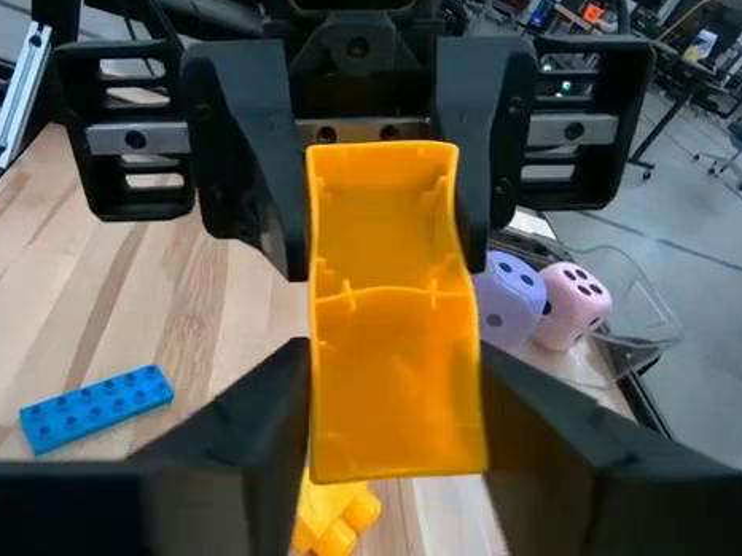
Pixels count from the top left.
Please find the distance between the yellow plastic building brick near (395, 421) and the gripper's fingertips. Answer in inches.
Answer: About 0.6 inches.
